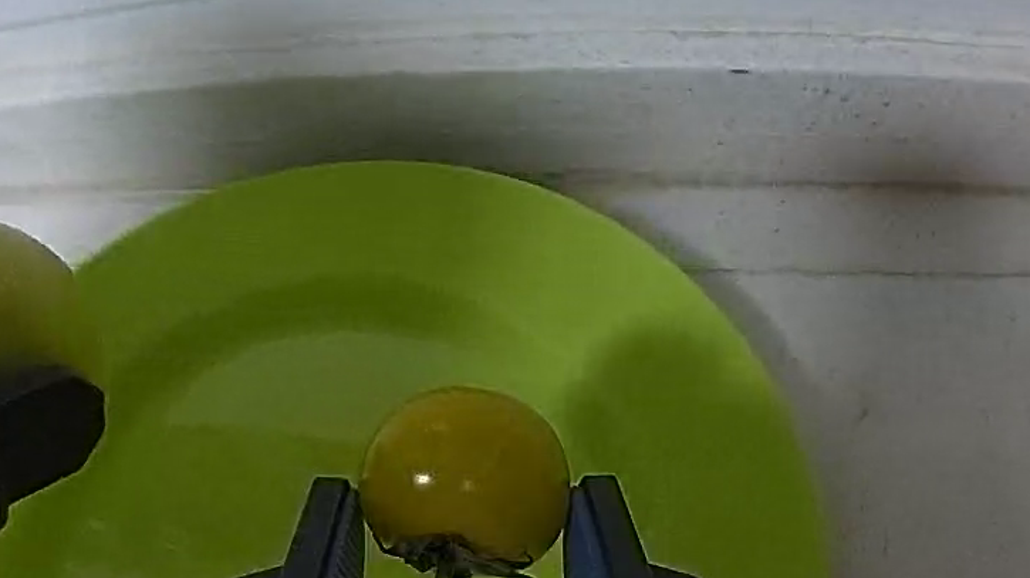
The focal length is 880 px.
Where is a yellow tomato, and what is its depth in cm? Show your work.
Location: (465, 462)
Edge pixels: (360, 493), (571, 473)
Size in pixels = sqrt((571 - 360)^2 + (493 - 473)^2) = 212 px
Physical size ≈ 3.0 cm
Depth = focal length * physical size / size in pixels = 880 * 3.0 / 212 = 12.5 cm
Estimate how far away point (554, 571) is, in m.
0.18
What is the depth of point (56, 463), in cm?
12.5
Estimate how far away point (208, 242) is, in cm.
23.5
